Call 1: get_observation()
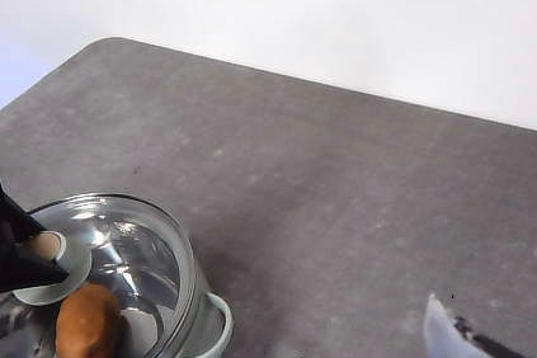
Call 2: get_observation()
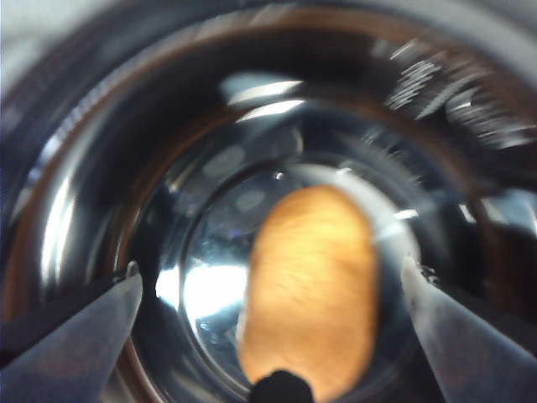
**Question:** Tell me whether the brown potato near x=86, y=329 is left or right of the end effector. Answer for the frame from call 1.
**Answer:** Confirmed: left.

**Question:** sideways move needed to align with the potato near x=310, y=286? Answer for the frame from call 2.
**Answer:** Something like 1.4 cm to the right.

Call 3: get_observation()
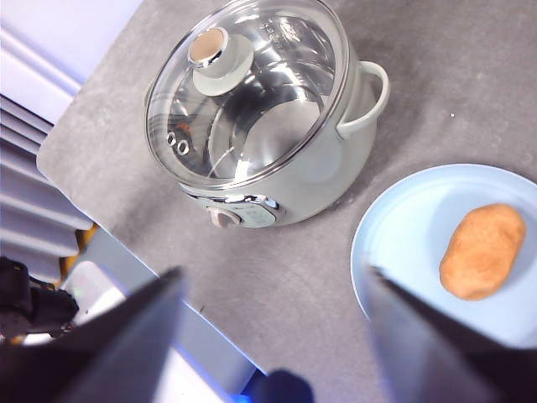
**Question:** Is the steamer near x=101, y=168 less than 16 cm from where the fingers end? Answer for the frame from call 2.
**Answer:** Yes

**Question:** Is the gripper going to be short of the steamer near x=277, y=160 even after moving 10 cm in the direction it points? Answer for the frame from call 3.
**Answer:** Yes

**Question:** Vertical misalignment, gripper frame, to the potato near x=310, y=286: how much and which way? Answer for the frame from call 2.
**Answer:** Should be 1.0 cm down.

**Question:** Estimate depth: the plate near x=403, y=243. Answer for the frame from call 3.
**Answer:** 39.9 cm from the camera.

